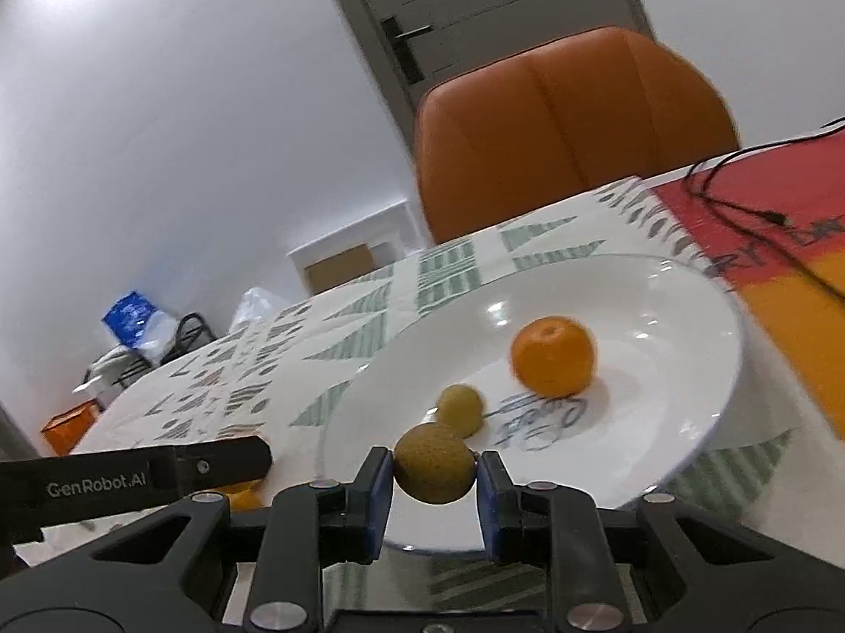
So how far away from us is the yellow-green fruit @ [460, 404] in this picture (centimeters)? 26.8 cm
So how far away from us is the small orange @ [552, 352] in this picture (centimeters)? 25.6 cm
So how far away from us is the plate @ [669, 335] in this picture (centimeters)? 24.8 cm
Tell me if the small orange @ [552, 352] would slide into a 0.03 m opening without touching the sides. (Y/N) N
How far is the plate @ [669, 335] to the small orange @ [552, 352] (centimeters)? 5.9 cm
